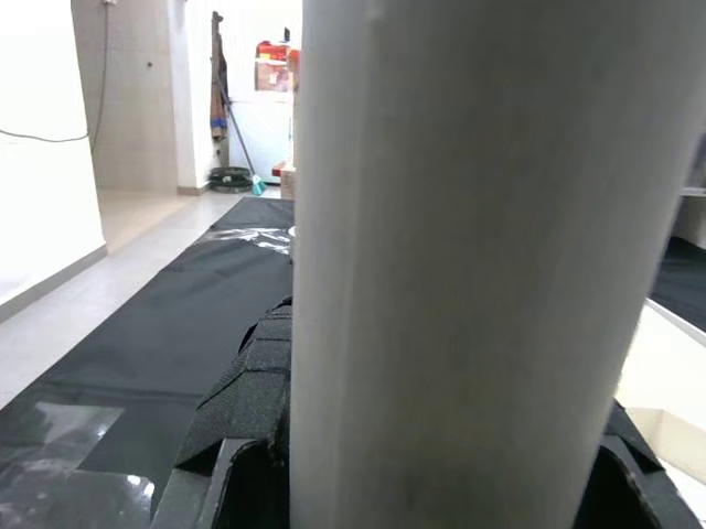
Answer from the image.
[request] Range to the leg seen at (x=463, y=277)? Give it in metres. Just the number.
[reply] 0.053
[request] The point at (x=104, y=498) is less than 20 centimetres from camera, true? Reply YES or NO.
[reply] NO
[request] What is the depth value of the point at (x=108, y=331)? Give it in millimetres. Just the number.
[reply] 393
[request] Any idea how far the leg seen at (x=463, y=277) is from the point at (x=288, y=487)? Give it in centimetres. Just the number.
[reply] 3.9
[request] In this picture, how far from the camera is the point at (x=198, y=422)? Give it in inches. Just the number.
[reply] 2.5
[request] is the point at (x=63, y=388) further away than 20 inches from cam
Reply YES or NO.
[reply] NO
